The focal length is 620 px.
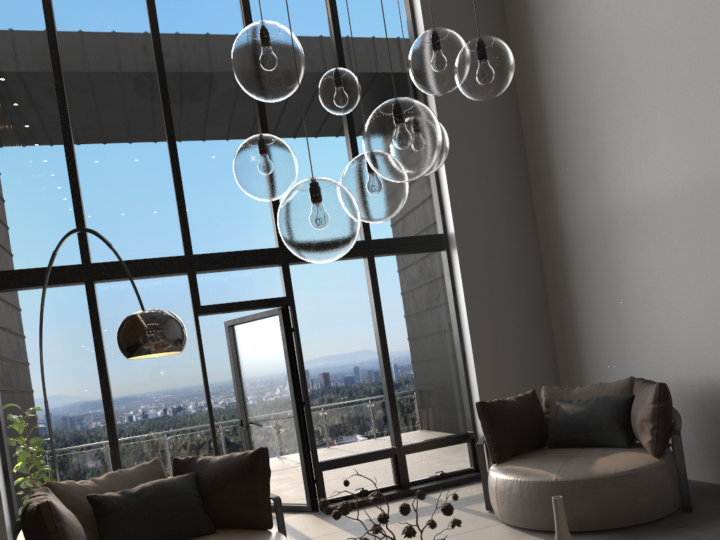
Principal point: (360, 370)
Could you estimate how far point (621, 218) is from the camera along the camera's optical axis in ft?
17.3

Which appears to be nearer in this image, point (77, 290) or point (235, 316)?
point (77, 290)

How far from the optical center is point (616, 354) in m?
5.56

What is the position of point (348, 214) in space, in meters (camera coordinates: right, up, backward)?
(-0.03, 0.43, -1.68)

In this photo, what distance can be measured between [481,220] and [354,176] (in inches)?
176

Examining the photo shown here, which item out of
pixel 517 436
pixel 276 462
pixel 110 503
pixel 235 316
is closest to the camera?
pixel 110 503

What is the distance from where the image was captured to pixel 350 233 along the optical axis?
1.70 meters

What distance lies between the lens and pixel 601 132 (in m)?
5.35

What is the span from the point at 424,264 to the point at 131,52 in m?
3.33

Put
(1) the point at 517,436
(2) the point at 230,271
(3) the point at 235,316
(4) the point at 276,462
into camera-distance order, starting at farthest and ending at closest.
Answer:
(3) the point at 235,316
(4) the point at 276,462
(2) the point at 230,271
(1) the point at 517,436

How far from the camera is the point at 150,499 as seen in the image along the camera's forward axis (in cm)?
367

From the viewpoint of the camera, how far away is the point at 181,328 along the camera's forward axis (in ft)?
9.53

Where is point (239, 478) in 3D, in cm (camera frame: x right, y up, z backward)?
(-75, -67, -381)

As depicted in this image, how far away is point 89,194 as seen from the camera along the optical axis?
539 centimetres

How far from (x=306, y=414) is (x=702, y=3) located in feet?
14.5

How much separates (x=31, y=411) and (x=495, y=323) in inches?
171

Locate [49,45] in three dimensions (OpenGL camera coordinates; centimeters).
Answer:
(-265, 277, -525)

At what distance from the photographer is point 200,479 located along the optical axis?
3.93 meters

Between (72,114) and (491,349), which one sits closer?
(72,114)

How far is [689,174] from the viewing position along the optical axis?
457 cm

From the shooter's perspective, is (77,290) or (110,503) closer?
(110,503)

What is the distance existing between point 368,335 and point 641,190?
2.71m

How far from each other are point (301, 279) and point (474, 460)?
2533 mm
